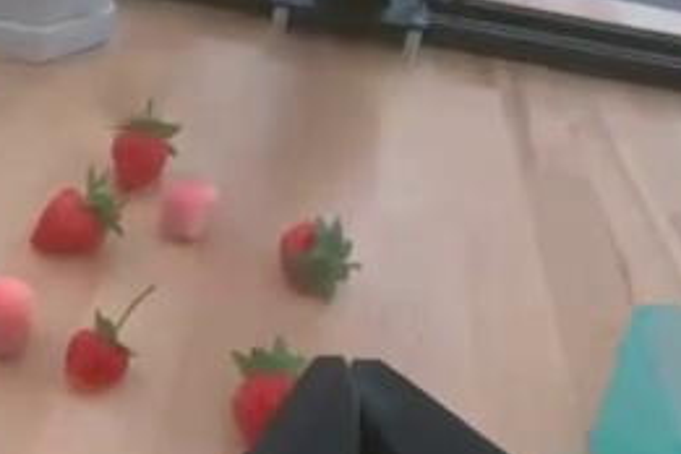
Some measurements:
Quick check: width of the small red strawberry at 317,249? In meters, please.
~0.036 m
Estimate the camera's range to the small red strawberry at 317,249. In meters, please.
~0.425 m
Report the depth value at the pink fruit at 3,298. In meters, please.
~0.366 m
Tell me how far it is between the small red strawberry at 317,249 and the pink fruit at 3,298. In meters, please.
~0.154 m
